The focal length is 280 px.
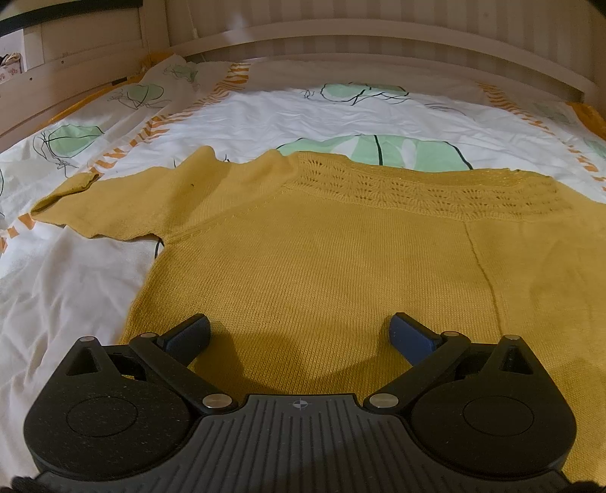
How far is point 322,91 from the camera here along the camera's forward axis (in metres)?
0.60

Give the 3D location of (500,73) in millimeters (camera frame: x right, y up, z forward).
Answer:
(699, 626, 636)

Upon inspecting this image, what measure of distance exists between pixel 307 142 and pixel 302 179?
3.01 inches

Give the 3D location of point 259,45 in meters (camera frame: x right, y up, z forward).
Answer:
(-0.146, 0.764, 0.819)

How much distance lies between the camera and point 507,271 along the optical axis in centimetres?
12.7

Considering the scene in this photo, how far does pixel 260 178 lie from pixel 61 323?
0.20 meters

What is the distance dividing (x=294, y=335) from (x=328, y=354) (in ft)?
0.06

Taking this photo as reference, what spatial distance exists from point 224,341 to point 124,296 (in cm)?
7.7

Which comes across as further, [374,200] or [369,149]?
[369,149]

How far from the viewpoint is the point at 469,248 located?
0.14 meters

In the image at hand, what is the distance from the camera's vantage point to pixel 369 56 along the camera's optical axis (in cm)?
74.2

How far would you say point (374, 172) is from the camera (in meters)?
0.23

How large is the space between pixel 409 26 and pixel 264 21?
0.51 metres

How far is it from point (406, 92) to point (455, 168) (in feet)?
1.47

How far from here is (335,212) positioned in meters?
0.19

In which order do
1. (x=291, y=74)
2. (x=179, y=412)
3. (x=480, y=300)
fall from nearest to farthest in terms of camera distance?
(x=179, y=412), (x=480, y=300), (x=291, y=74)

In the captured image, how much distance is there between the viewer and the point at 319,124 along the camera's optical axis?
14.53 inches

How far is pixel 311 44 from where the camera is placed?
0.79 meters

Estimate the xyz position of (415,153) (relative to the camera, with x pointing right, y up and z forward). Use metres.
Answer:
(0.115, 0.100, 0.250)

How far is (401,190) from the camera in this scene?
20.3 cm

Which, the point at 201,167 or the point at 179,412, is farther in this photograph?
the point at 201,167

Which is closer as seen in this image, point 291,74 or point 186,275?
point 186,275

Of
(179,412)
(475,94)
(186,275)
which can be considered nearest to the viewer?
(179,412)
